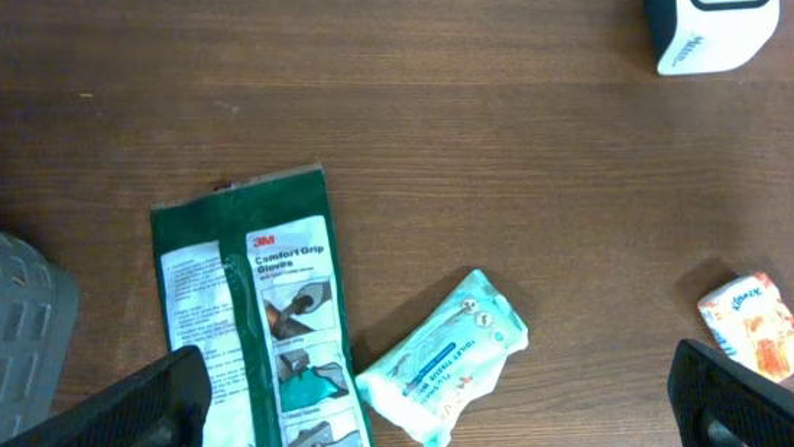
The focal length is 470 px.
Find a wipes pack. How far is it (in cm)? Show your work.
Pixel: (438, 371)
Edges: (390, 421), (512, 310)
Apparent size = sqrt((512 - 390)^2 + (421 - 310)^2) = 165 px
True size: about 11.5 cm
Depth = focal length * true size / apparent size = 470 * 11.5 / 165 = 32.8 cm
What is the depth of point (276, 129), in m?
0.396
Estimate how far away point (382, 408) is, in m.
0.323
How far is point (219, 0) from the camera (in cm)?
42.5
